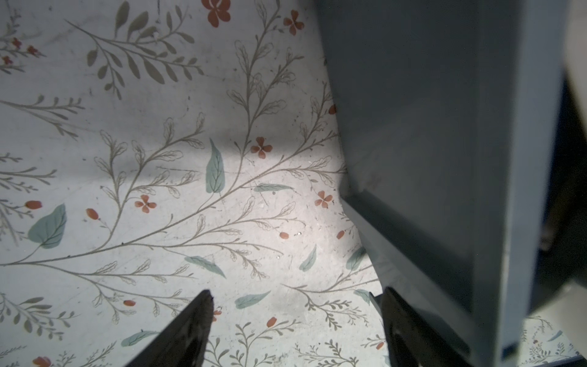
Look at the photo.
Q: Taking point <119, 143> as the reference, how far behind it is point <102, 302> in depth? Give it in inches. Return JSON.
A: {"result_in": 1.1}
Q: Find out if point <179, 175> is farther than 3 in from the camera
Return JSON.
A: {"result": true}
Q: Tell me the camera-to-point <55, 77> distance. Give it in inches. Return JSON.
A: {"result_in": 4.5}
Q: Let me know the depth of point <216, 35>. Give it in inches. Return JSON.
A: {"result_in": 4.9}
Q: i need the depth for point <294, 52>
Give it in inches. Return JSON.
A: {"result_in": 5.3}
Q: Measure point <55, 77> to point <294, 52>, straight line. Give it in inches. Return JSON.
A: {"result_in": 5.4}
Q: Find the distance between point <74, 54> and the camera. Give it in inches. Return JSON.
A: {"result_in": 4.5}
